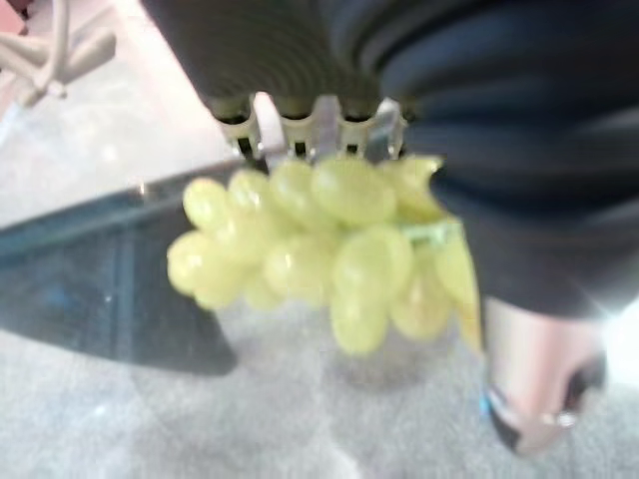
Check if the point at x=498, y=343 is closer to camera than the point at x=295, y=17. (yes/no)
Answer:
no
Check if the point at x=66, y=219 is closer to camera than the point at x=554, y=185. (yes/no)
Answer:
no
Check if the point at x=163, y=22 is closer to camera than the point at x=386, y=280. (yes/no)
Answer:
yes
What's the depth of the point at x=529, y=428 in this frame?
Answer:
73 millimetres
